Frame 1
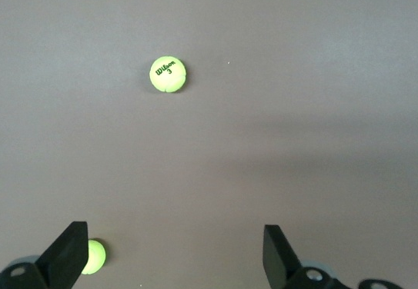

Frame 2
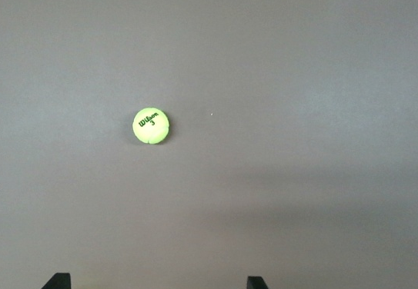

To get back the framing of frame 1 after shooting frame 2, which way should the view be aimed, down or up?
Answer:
down
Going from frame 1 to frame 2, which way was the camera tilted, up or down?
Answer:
up
